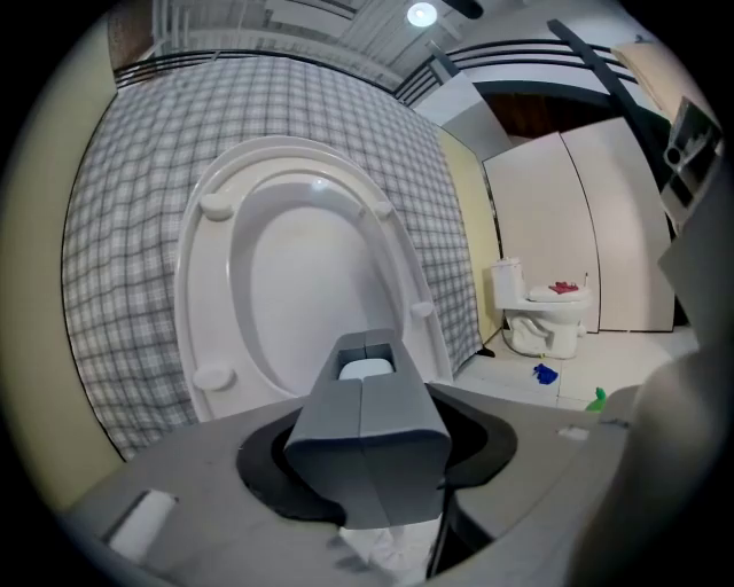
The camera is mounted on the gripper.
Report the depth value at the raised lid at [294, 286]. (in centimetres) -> Relative to the camera, the raised lid at [294, 286] sits at a depth of 23.9cm.
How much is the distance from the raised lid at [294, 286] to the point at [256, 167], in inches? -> Measured point to point, the raised lid at [294, 286] and the point at [256, 167] are 7.0in apart.
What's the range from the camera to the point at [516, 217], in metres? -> From the viewpoint of this photo, the point at [516, 217] is 1.213m away.
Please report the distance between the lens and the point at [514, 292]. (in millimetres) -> The z-distance from the camera to the point at [514, 292] is 894mm.
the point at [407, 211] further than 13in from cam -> yes
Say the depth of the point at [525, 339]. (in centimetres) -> In camera coordinates, the point at [525, 339] has a depth of 93.5cm.
